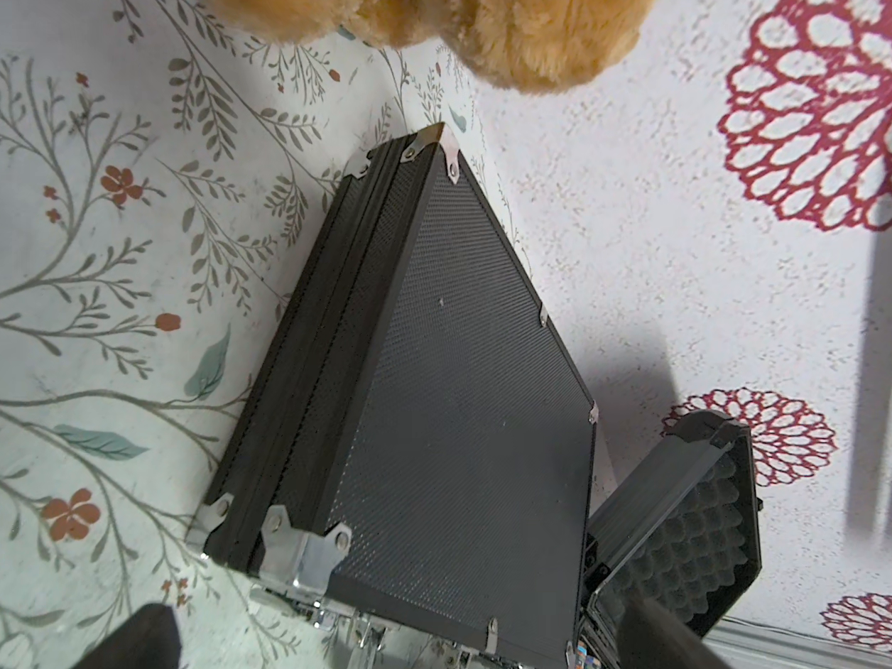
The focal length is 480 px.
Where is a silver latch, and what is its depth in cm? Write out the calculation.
Position in the image: (304, 556)
Edge pixels: (263, 544), (337, 565)
Size in pixels = sqrt((337 - 263)^2 + (565 - 544)^2) = 77 px
Actual size: about 2.4 cm
Distance = focal length * actual size / size in pixels = 480 * 2.4 / 77 = 15.0 cm
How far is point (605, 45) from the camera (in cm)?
15.5
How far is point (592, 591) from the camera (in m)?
0.386
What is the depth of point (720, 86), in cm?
34.4
